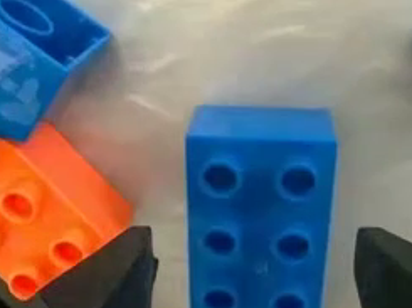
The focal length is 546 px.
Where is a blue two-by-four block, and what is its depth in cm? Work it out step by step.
Location: (259, 227)
Edges: (188, 239), (327, 239)
Size in the image = 327 - 188 = 139 px
True size ≈ 2.9 cm
Distance from the camera = focal length × true size / size in the image = 546 × 2.9 / 139 = 11.4 cm
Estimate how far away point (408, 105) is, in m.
0.12
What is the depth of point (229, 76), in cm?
12.7
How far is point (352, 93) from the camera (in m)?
0.12
